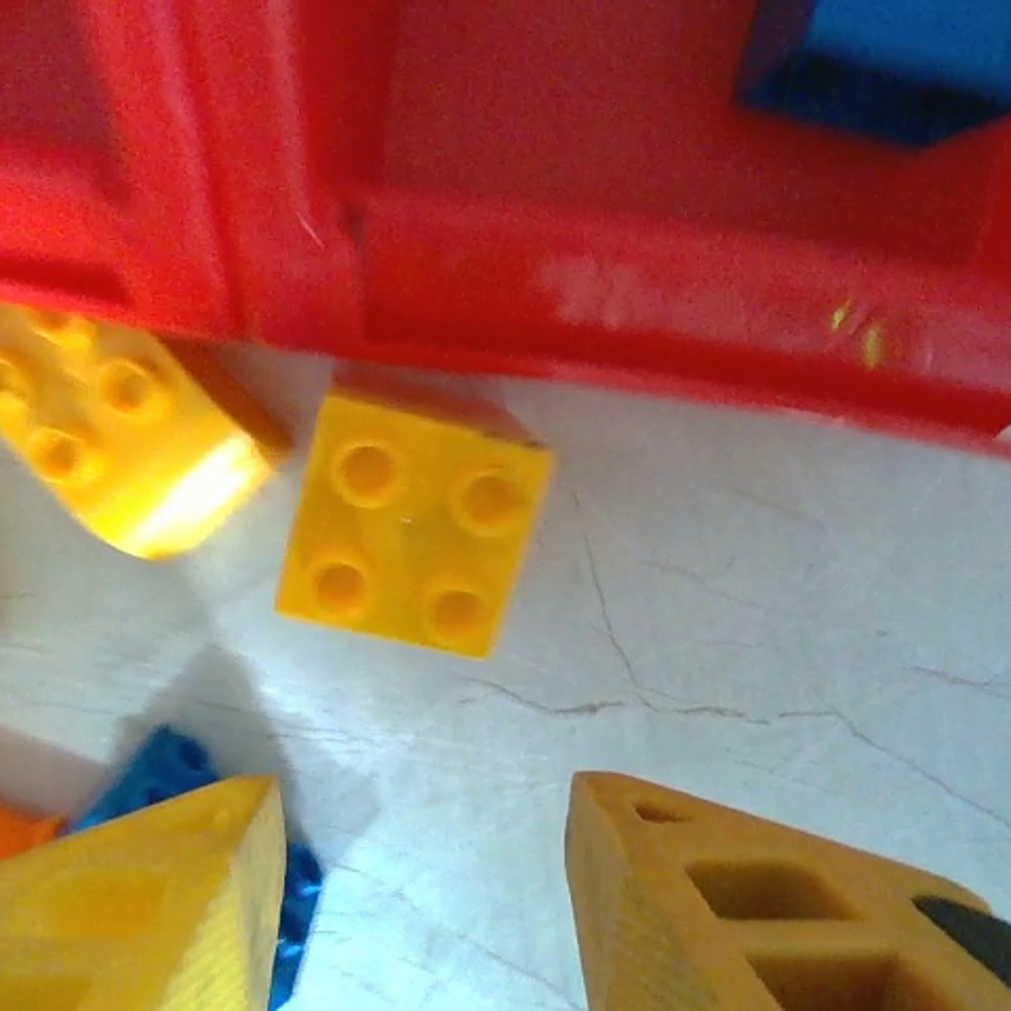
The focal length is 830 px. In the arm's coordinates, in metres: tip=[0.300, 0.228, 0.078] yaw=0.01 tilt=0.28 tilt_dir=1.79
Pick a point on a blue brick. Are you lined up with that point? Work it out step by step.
Blue brick: pixel (908, 72)
Spot straight below the gripper: (441, 629)
Error right in the image ≈ 0.060 m
Error up in the image ≈ 0.085 m
Image right, in the arm's axes = (cos(yaw), sin(yaw)) = (cos(0.01), sin(0.01)) = (1.000, 0.010)
Image up, in the arm's axes = (-sin(yaw), cos(yaw)) = (-0.010, 1.000)
Move = error right · image right + error up · image up = 0.060 · (1.000, 0.010) + 0.085 · (-0.010, 1.000) = (0.059, 0.086) m
New position = tip + move = (0.300, 0.228) + (0.059, 0.086) = (0.359, 0.314) m
Distance to move = √(0.059² + 0.086²) = 0.104 m
Lined up (within 0.02 m)? 0.104 ≥ 0.02, so no
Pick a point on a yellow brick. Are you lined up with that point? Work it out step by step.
Yellow brick: pixel (422, 496)
Spot straight below the gripper: (441, 629)
Error right in the image ≈ -0.001 m
Error up in the image ≈ 0.032 m
Image right, in the arm's axes = (cos(yaw), sin(yaw)) = (cos(0.01), sin(0.01)) = (1.000, 0.010)
Image up, in the arm's axes = (-sin(yaw), cos(yaw)) = (-0.010, 1.000)
Move = error right · image right + error up · image up = -0.001 · (1.000, 0.010) + 0.032 · (-0.010, 1.000) = (-0.001, 0.032) m
New position = tip + move = (0.300, 0.228) + (-0.001, 0.032) = (0.299, 0.260) m
Distance to move = √((-0.001)² + 0.032²) = 0.032 m
Lined up (within 0.02 m)? 0.032 ≥ 0.02, so no
